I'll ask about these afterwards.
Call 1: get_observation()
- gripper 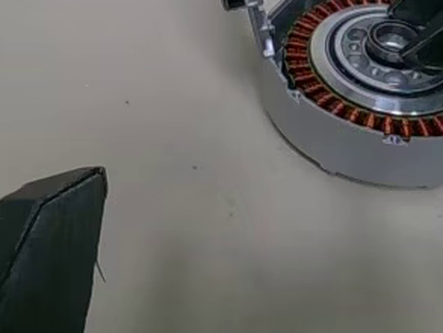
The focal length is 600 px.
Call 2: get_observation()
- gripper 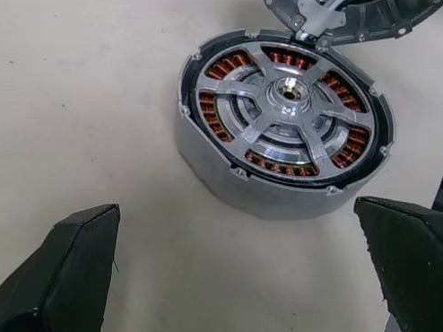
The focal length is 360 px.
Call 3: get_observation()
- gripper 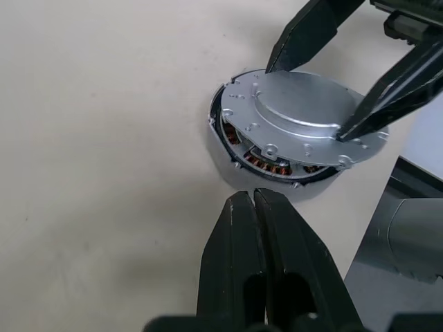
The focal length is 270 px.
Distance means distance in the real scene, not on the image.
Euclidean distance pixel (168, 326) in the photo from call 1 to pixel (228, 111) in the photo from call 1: 7.8 centimetres
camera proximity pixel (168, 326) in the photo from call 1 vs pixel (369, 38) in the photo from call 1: Pixel (168, 326) in the photo from call 1
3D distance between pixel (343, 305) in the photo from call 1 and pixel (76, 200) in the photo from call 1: 9.9 centimetres
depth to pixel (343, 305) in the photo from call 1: 16.6 centimetres
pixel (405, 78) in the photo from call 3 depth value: 11.8 centimetres
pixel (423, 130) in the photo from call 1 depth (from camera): 18.1 centimetres
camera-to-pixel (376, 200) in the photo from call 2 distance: 9.8 centimetres
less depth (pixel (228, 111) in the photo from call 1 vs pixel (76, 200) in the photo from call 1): Pixel (76, 200) in the photo from call 1
